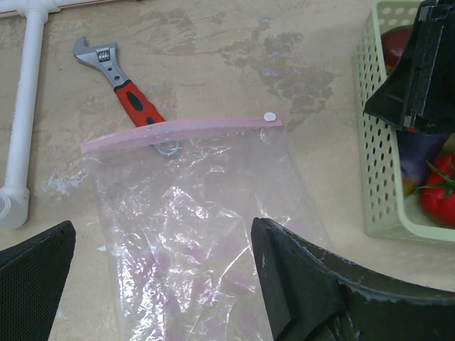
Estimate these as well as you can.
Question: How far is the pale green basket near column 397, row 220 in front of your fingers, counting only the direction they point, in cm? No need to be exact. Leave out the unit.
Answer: 7

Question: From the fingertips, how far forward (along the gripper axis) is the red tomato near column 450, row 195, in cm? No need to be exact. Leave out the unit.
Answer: 10

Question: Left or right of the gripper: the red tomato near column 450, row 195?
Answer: right

